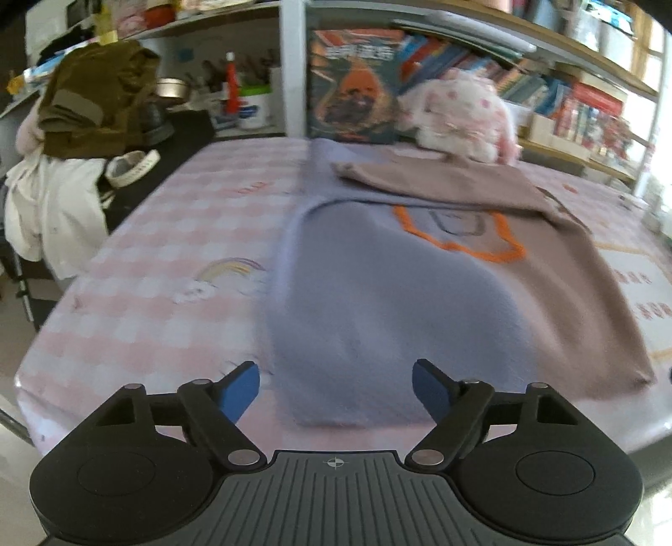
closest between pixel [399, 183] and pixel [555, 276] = pixel [555, 276]
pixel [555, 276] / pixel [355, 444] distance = 25.5cm
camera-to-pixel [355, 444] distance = 16.6cm
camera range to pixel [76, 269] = 38.6cm
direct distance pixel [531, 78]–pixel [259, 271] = 74.8cm
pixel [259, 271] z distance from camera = 27.8cm
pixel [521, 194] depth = 37.0cm
